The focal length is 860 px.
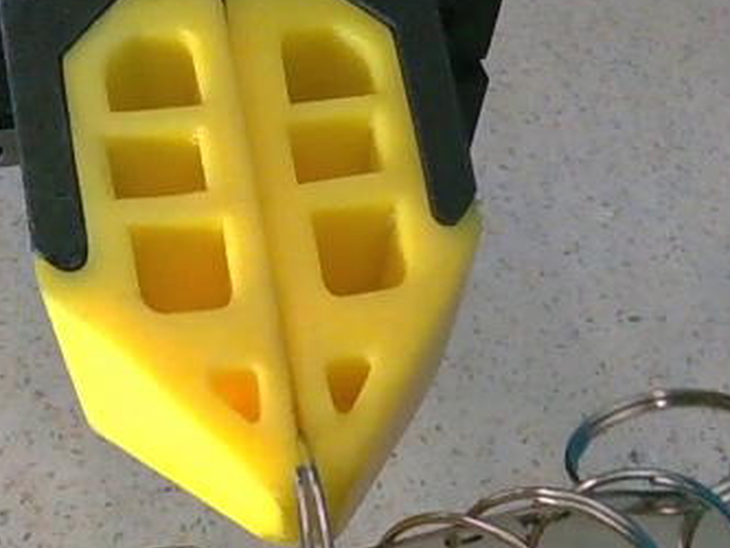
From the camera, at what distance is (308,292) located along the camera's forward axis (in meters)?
0.094

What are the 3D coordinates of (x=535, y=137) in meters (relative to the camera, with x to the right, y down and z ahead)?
(0.083, -0.067, 0.428)

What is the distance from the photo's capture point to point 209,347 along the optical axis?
9.0cm

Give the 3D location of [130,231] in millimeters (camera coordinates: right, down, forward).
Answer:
(-26, -5, 92)

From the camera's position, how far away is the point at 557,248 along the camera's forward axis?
0.385m

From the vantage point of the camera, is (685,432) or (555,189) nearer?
(685,432)

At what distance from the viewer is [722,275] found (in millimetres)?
389

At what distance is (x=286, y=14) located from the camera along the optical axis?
0.342 ft

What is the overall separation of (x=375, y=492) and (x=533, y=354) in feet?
0.296

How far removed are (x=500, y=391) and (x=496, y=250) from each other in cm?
7.0

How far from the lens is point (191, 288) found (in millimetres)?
99

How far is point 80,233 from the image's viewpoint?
9.1 cm

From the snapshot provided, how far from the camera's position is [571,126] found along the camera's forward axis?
43.6 centimetres

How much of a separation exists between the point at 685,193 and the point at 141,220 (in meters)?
0.370

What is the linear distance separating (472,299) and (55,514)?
18.4cm

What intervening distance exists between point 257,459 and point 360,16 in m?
0.055

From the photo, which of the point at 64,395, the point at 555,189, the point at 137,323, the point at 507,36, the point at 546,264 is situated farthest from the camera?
the point at 507,36

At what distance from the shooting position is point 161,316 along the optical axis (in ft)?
0.295

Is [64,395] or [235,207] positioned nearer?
[235,207]

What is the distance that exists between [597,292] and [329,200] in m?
0.295

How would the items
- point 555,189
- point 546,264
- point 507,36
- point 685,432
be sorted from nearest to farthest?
point 685,432, point 546,264, point 555,189, point 507,36

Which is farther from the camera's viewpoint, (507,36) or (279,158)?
(507,36)

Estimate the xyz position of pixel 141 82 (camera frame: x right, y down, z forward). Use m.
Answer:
(-0.027, -0.023, 0.103)
